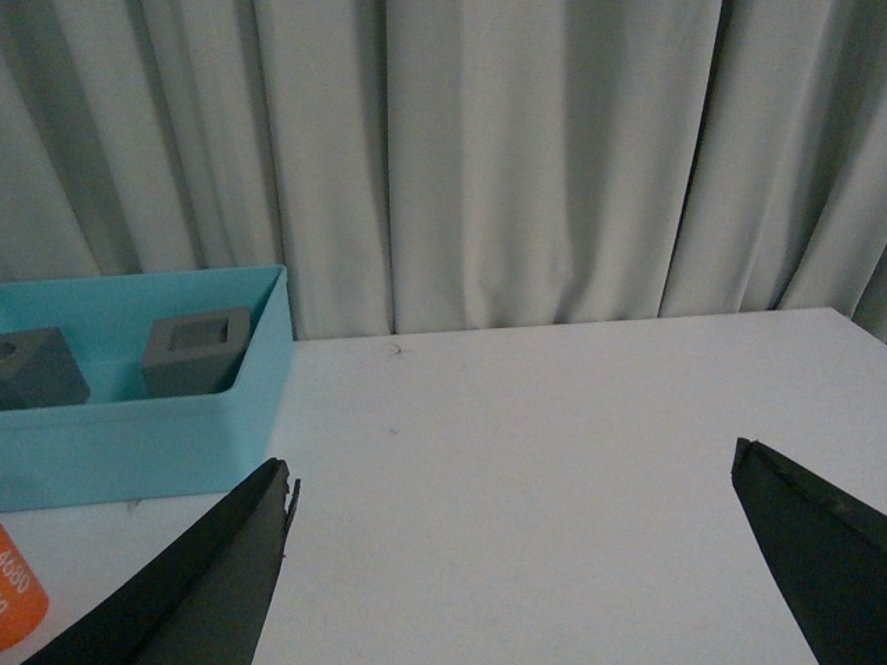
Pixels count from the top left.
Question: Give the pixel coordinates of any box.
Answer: x=140, y=444

